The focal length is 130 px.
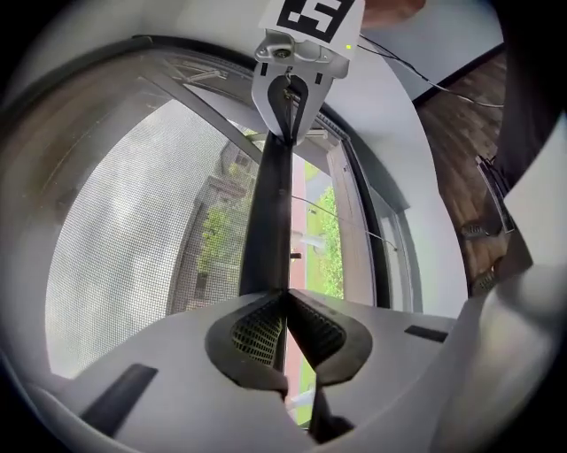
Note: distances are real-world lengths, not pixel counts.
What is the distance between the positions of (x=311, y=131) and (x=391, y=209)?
2.728 ft

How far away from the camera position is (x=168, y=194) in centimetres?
26.2

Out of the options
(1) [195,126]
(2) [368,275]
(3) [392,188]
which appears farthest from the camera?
(3) [392,188]

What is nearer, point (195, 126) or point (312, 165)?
point (195, 126)

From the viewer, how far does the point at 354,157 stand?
380 mm

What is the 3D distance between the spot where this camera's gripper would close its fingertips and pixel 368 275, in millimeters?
234

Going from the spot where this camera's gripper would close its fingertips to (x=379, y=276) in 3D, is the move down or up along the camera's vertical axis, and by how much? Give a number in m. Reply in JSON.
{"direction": "down", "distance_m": 0.053}

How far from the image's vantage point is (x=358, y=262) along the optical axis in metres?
0.29

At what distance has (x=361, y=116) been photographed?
0.35m

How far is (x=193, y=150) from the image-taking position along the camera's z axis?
32.1cm

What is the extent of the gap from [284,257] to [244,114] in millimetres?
529

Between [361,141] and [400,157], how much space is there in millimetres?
222

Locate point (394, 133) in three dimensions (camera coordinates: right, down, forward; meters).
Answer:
(0.440, -0.366, 0.370)

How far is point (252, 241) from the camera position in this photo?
0.11m

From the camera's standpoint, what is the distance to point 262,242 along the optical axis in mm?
112

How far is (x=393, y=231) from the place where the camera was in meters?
0.84

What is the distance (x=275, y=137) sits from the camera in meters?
0.15

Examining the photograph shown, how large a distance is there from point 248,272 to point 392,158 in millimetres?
740

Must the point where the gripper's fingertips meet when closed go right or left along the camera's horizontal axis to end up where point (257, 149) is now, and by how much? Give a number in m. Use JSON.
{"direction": "left", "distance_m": 0.109}

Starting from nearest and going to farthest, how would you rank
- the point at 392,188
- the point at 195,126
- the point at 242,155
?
the point at 195,126, the point at 242,155, the point at 392,188

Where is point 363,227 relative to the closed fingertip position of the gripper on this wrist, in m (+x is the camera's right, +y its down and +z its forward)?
(0.188, -0.048, 0.186)

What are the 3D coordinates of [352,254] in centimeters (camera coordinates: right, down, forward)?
(18.0, 7.5, 32.2)

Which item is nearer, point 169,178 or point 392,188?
point 169,178

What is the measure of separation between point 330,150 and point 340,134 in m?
0.09

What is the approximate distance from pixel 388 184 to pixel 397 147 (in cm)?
24.7

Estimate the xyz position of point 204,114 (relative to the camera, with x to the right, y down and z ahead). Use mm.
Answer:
(-268, -380, 338)

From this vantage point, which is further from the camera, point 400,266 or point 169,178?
point 400,266
